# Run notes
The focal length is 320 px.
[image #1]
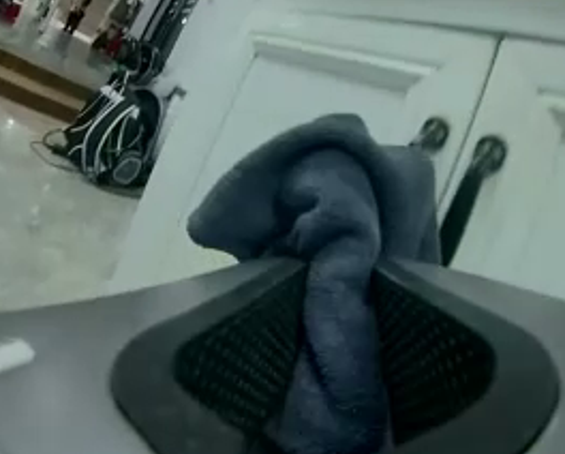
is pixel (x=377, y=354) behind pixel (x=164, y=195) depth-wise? no
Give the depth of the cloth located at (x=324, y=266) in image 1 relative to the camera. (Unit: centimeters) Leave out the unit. 10.7
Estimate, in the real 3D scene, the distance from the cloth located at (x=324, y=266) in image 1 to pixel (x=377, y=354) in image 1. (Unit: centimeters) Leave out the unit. 3.7
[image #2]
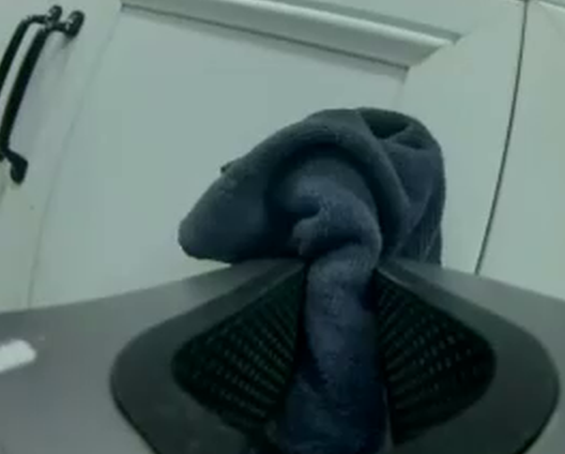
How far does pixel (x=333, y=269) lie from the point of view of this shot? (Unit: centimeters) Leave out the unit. 10.3
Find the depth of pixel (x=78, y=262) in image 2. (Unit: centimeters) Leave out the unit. 18.9
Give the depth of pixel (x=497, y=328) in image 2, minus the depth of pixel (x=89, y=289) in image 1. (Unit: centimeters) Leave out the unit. -69.9
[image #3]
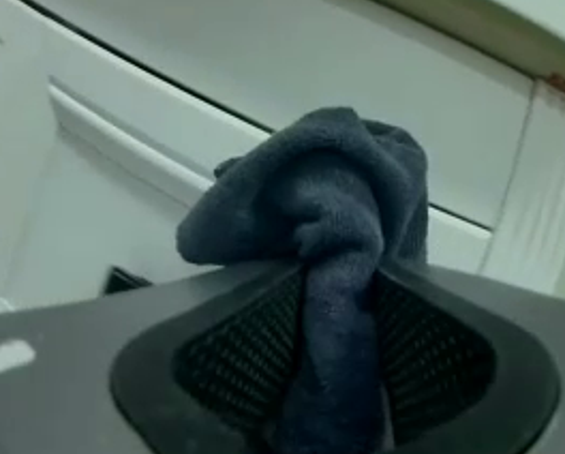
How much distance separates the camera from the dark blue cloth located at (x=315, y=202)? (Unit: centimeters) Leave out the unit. 10.1
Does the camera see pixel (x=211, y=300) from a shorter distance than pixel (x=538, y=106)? yes
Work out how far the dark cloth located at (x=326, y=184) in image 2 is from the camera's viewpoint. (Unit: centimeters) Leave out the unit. 10.0
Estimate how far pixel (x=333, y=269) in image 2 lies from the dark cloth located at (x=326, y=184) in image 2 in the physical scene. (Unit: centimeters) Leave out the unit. 2.6
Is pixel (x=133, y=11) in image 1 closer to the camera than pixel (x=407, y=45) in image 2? no
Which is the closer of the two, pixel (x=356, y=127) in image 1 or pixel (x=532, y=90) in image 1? pixel (x=356, y=127) in image 1
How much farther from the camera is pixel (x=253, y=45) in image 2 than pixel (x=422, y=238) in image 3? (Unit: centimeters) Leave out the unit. 3.0
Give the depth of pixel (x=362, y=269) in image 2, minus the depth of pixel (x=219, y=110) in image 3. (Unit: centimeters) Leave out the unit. -4.7
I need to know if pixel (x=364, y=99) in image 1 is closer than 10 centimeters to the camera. no
